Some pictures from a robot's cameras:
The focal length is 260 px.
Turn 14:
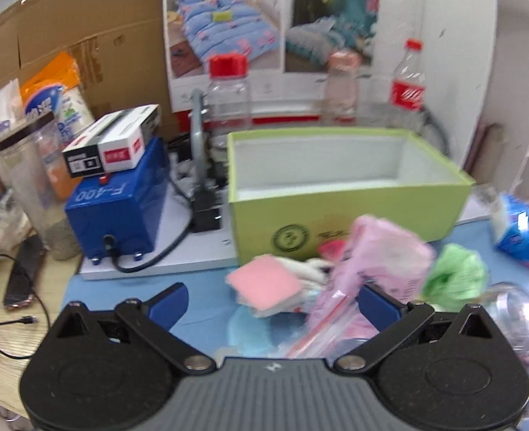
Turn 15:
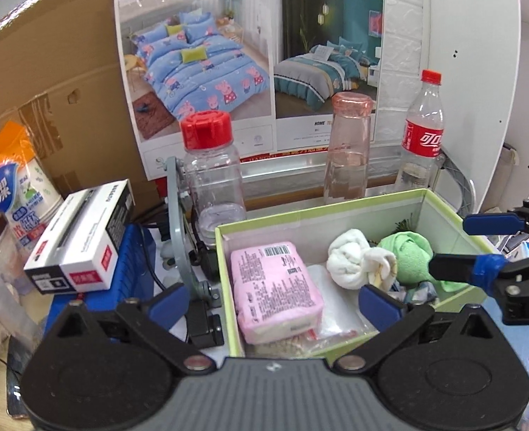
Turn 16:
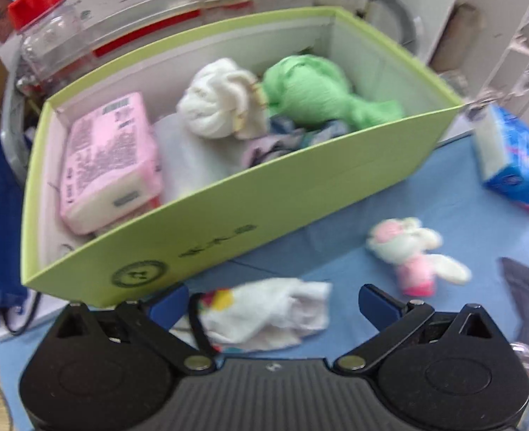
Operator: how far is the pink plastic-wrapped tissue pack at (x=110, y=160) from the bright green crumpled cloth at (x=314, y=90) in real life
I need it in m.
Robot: 0.139 meters
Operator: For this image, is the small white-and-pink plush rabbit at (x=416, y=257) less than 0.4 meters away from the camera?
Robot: yep
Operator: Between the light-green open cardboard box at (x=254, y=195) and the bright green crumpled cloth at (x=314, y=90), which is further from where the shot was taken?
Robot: the bright green crumpled cloth
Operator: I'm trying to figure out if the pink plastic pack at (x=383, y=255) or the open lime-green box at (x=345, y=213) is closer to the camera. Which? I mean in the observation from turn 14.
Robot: the pink plastic pack
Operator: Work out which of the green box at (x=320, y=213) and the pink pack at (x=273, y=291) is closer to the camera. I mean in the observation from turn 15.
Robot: the pink pack
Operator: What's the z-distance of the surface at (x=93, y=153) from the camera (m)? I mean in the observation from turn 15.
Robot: 0.327 meters
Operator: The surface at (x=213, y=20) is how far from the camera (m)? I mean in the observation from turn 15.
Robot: 0.266 meters
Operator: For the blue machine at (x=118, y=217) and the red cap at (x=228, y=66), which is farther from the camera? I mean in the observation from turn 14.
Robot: the red cap
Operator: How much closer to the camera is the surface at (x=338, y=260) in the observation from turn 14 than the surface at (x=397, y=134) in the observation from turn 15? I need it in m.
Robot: 0.259 meters
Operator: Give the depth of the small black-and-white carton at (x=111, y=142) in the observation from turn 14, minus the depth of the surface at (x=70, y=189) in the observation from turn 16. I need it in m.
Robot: 0.122 meters
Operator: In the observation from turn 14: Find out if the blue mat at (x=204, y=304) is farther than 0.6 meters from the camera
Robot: nope
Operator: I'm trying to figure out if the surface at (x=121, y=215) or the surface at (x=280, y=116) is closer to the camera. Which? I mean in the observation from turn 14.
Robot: the surface at (x=121, y=215)
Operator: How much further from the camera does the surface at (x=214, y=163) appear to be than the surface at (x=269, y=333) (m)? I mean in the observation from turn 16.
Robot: 0.038 meters
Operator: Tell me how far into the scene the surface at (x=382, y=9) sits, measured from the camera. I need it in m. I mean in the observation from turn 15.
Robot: 0.298 meters
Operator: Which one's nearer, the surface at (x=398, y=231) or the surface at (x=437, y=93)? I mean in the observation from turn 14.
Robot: the surface at (x=398, y=231)
